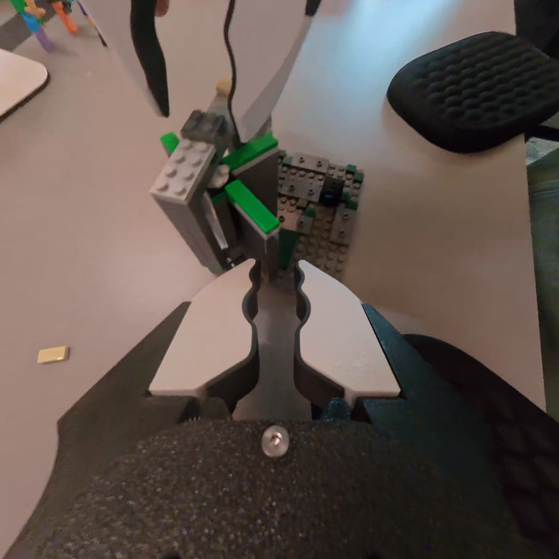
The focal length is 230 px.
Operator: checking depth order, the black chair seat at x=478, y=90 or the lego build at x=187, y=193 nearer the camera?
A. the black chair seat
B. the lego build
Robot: B.
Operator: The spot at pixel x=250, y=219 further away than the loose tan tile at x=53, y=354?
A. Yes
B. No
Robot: B.
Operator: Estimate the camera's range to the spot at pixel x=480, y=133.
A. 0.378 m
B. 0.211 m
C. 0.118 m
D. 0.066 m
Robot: B.
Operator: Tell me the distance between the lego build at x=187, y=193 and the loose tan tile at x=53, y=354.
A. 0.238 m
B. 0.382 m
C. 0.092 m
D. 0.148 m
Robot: D.
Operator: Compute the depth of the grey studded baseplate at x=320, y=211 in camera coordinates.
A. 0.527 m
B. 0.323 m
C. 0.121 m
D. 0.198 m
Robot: D.
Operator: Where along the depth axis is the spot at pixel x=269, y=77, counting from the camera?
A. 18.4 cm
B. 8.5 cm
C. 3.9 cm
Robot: B.
